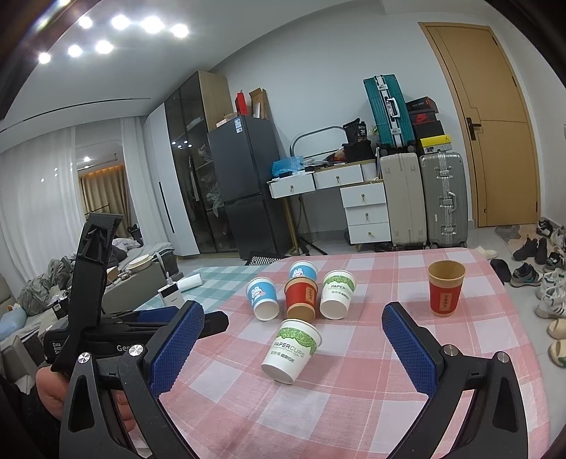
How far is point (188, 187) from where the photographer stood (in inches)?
100.38

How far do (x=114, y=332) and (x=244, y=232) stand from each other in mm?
2182

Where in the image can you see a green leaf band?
(305,338)

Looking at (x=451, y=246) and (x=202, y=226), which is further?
(x=202, y=226)

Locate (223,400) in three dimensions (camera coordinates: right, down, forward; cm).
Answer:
(-10.5, 23.9, 26.0)

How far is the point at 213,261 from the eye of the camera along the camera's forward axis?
2.544 m

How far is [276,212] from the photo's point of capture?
2158mm

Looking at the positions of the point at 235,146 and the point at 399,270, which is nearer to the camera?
the point at 399,270

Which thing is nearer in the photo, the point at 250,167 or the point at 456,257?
the point at 456,257

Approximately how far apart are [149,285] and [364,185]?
1.626 m

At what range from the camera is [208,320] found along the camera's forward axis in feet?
0.553

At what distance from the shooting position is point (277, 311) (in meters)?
0.454

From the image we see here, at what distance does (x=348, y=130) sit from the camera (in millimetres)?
1525

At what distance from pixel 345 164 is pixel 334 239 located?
36.51 inches

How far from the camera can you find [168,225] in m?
2.948

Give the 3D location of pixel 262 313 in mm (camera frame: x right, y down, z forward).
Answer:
(-63, 146, 447)

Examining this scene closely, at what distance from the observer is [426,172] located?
130.7 cm

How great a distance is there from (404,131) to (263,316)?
5.307 ft
